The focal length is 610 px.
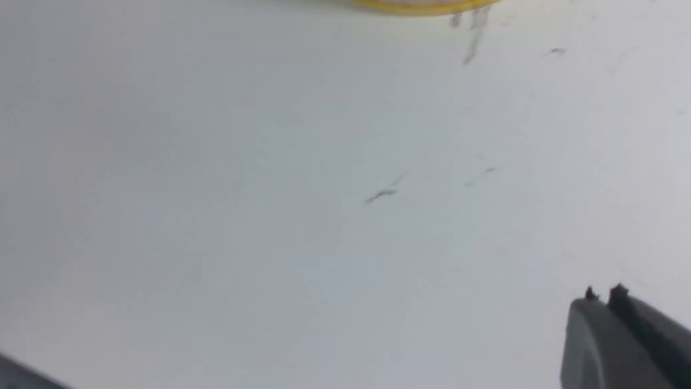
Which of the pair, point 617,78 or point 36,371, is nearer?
point 617,78

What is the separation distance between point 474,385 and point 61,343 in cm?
26.5

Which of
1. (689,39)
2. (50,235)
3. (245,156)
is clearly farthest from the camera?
(50,235)

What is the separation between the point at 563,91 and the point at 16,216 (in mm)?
356

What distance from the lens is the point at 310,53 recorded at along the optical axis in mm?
370

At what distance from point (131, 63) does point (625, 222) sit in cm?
31.4

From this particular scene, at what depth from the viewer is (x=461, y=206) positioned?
0.353m

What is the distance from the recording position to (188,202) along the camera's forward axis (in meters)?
0.387

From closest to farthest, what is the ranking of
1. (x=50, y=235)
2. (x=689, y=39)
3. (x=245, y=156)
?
(x=689, y=39), (x=245, y=156), (x=50, y=235)

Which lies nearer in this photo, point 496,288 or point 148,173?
point 496,288

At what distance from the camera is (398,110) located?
360 millimetres

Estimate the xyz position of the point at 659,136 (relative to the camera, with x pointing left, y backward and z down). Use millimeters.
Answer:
(-173, -330, -32)

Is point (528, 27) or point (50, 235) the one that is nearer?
point (528, 27)

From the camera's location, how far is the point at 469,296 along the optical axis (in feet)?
1.156

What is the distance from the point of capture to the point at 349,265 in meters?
0.367

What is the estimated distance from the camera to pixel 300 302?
372 mm

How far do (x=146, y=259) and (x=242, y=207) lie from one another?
0.235ft

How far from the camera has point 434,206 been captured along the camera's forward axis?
356 millimetres

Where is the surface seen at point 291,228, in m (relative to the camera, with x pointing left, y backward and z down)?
(0.033, -0.374, 0.021)

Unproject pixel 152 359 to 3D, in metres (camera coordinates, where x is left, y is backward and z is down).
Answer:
(0.122, -0.390, 0.104)

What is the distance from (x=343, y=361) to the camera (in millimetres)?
366

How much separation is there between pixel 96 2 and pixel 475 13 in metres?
0.241

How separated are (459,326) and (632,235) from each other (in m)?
0.110
